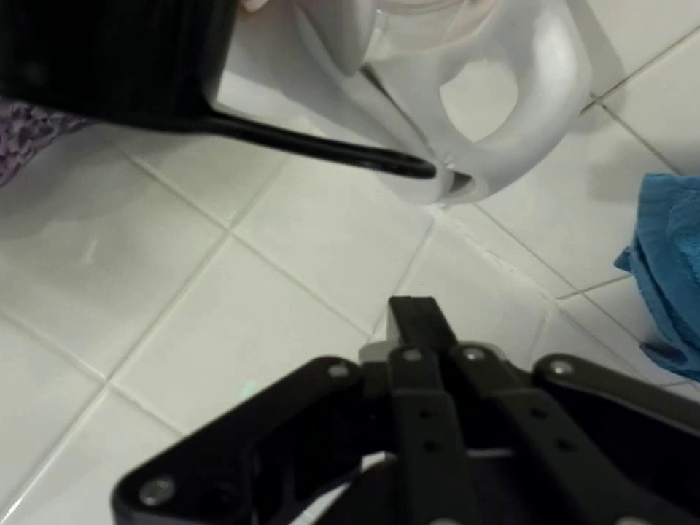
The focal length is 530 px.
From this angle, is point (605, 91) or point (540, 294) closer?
point (605, 91)

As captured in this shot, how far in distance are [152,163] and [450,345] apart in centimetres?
23.7

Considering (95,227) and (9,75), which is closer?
(9,75)

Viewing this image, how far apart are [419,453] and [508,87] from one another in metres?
0.251

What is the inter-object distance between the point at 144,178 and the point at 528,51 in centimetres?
21.0

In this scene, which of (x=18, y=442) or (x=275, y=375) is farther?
(x=275, y=375)

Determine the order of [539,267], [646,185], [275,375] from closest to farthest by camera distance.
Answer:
[646,185] → [275,375] → [539,267]

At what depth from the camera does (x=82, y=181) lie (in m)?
0.287

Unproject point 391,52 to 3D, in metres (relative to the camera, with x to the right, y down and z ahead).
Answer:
(0.012, -0.063, 0.162)

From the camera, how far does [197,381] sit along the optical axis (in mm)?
280

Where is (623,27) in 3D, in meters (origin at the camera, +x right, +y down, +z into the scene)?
(0.121, -0.104, 0.245)

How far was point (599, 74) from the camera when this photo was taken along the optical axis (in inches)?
10.44

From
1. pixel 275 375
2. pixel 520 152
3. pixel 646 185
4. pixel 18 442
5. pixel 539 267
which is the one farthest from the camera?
pixel 539 267

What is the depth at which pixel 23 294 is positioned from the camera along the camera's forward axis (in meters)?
0.257

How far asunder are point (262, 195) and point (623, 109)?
0.662 feet

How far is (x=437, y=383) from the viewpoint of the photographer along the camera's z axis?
4.49 inches

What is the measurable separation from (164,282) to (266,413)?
205mm

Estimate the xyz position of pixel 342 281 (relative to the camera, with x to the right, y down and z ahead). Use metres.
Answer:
(-0.005, 0.012, 0.337)

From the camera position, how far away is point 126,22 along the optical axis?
90 millimetres

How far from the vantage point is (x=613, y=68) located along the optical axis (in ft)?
0.854

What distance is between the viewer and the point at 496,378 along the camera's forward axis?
11.8 centimetres

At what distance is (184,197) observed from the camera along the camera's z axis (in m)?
0.309

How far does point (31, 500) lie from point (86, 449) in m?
0.030
